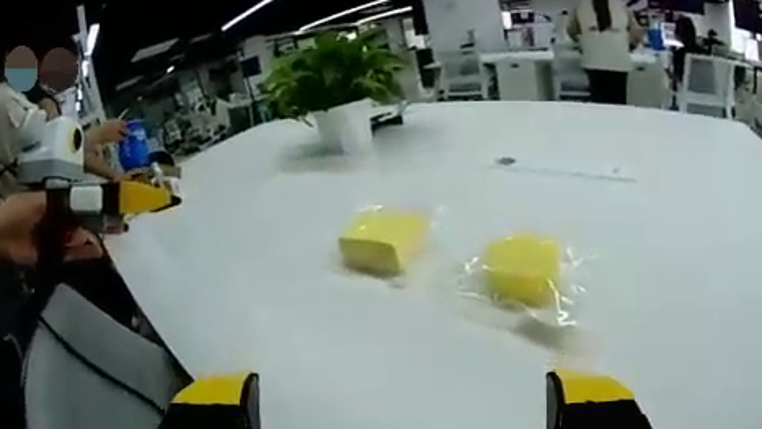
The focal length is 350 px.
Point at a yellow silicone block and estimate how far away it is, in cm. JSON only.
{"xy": [379, 243], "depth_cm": 39.8}
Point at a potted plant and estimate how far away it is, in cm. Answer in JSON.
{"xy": [328, 84], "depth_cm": 72.0}
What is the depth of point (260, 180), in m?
0.865
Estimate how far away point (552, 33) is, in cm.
460.2
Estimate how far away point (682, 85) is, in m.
1.721
